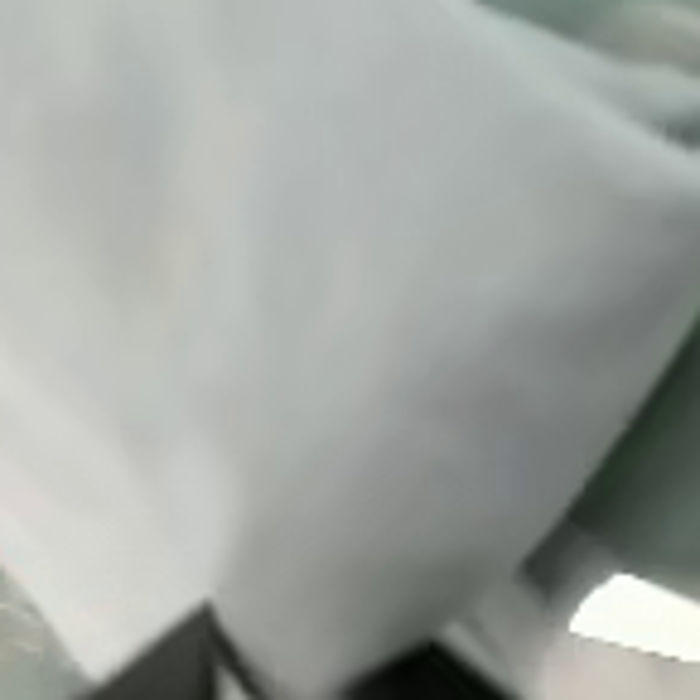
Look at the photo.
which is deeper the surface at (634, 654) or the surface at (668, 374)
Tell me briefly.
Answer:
It's the surface at (634, 654).
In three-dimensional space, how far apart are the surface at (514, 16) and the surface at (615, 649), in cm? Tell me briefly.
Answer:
Straight line: 9.6 cm.
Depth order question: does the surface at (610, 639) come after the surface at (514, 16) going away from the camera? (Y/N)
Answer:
Y
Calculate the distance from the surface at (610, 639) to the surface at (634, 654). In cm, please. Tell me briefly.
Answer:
About 0.5 cm apart.
